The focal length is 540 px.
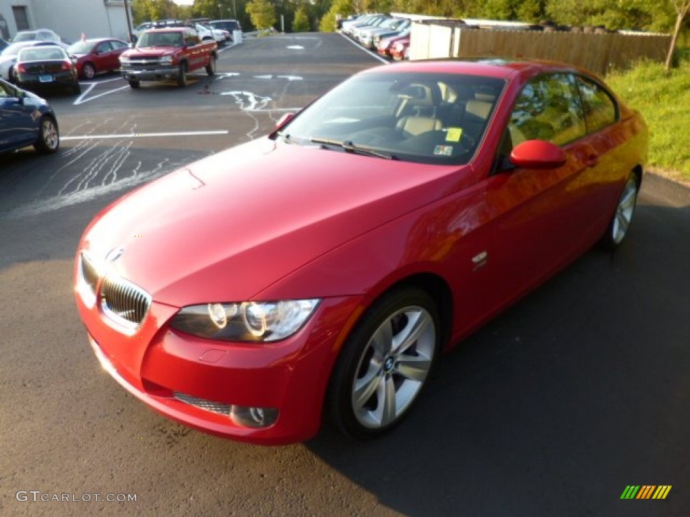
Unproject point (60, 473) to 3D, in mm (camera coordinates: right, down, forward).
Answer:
(-1297, 981, 2451)

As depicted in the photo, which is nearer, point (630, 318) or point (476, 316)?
point (476, 316)

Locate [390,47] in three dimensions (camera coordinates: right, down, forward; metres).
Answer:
(2.10, -9.77, 24.89)

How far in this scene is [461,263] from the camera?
267 cm

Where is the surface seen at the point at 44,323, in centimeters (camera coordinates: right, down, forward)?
(-206, 44, 368)

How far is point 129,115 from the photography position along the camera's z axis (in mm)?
11844

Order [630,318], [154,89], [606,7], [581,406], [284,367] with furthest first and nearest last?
1. [606,7]
2. [154,89]
3. [630,318]
4. [581,406]
5. [284,367]

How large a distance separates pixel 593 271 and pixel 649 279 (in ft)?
1.34

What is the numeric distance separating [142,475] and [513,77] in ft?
9.82

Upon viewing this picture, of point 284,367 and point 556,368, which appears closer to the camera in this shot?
point 284,367

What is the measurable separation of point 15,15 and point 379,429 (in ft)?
170

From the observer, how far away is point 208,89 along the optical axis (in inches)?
631

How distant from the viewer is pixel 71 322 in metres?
3.69

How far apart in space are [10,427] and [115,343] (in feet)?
3.07

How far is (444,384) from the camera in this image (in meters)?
3.01

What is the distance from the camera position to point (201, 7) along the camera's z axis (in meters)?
78.7

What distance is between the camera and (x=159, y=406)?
2.26m

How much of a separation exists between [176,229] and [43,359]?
4.84ft

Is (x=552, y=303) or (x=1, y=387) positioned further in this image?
(x=552, y=303)

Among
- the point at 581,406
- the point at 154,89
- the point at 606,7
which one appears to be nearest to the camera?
the point at 581,406

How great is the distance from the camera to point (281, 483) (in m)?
2.39

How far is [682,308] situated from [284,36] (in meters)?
50.3

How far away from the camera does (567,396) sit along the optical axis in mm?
2943
